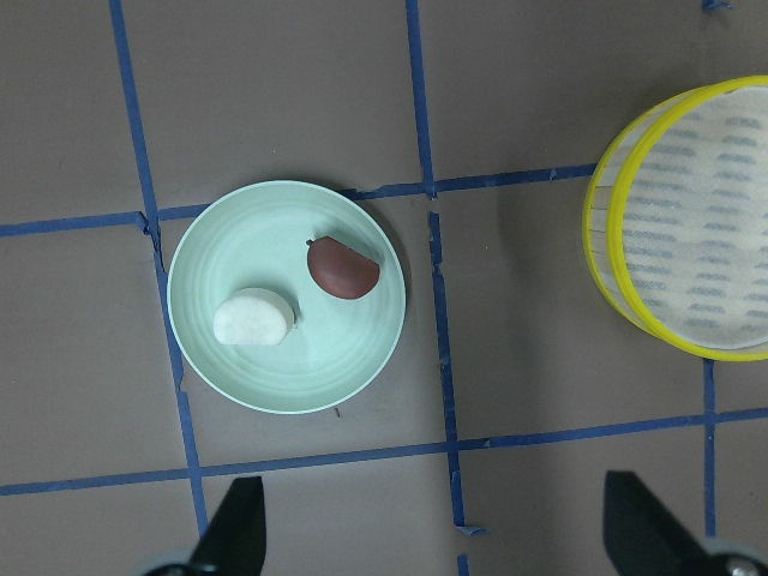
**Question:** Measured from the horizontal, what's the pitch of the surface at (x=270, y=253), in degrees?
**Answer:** 2 deg.

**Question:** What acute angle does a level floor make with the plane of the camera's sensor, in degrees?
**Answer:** 9 deg.

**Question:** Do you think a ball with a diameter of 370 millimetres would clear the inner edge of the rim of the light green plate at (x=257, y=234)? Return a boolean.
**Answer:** False

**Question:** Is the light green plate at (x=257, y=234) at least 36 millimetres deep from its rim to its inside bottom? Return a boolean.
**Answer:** False

